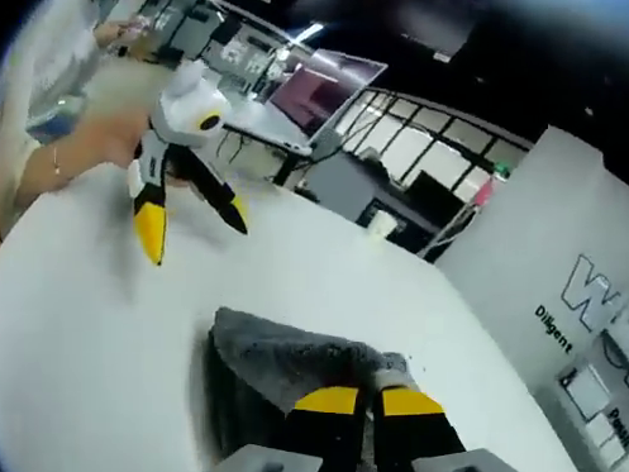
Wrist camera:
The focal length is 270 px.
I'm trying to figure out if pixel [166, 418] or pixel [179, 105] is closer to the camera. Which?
pixel [166, 418]

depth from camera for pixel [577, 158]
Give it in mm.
approx. 1601mm

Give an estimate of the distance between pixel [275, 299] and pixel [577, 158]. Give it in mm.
approx. 3023mm

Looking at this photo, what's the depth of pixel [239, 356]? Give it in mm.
approx. 179mm

